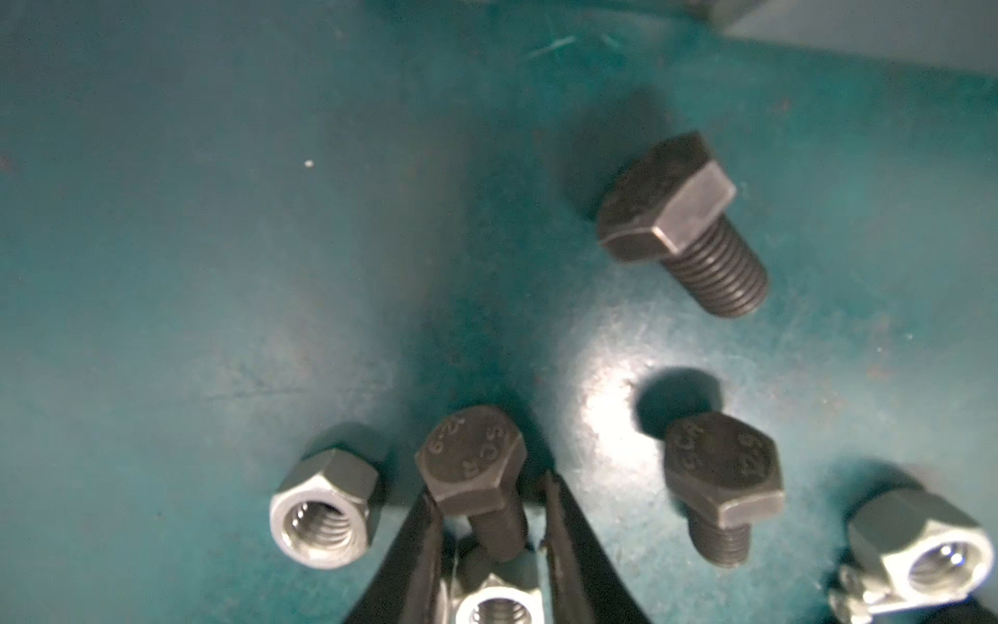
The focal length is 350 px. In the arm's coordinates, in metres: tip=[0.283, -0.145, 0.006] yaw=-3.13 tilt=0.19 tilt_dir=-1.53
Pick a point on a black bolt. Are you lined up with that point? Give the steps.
Black bolt: at (476, 465)
Where the gripper would land: (490, 503)
Error right in the picture ≈ -0.004 m
Error up in the picture ≈ 0.022 m
Picture right, in the arm's axes = (cos(yaw), sin(yaw)) = (cos(-3.13), sin(-3.13)) = (-1.000, -0.012)
Picture up, in the arm's axes = (-sin(yaw), cos(yaw)) = (0.012, -1.000)
Move = error right × picture right + error up × picture up = -0.004 × (-1.000, -0.012) + 0.022 × (0.012, -1.000) = (0.004, -0.022) m
Goal = tip + move = (0.283, -0.145) + (0.004, -0.022) = (0.287, -0.167) m
Distance to move = √(0.004² + (-0.022)²) = 0.022 m
Lined up (within 0.02 m)? 0.022 ≥ 0.02, so no
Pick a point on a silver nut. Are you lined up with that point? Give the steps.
Silver nut: at (324, 519)
Where the gripper would land: (490, 503)
Error right in the picture ≈ -0.044 m
Error up in the picture ≈ -0.001 m
Picture right, in the arm's axes = (cos(yaw), sin(yaw)) = (cos(-3.13), sin(-3.13)) = (-1.000, -0.012)
Picture up, in the arm's axes = (-sin(yaw), cos(yaw)) = (0.012, -1.000)
Move = error right × picture right + error up × picture up = -0.044 × (-1.000, -0.012) + (-0.001) × (0.012, -1.000) = (0.044, 0.002) m
Goal = tip + move = (0.283, -0.145) + (0.044, 0.002) = (0.327, -0.143) m
Distance to move = √(0.044² + 0.002²) = 0.044 m
Lined up (within 0.02 m)? 0.044 ≥ 0.02, so no
